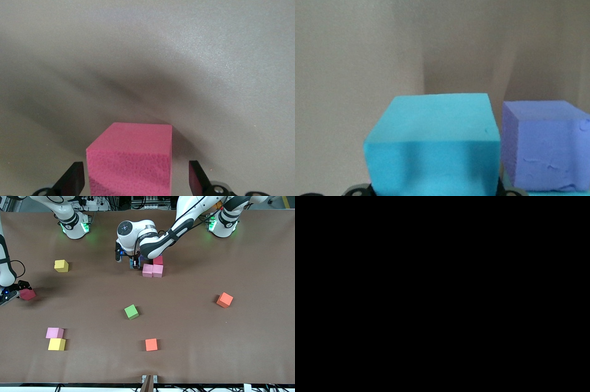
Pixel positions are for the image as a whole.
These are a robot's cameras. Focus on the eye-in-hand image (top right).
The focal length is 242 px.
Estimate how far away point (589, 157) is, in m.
0.184
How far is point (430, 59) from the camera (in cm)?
21.5
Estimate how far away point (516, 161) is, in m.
0.181
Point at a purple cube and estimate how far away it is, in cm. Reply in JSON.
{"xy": [547, 146], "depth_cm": 18.0}
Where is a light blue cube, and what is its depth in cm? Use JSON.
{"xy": [432, 155], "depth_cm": 10.7}
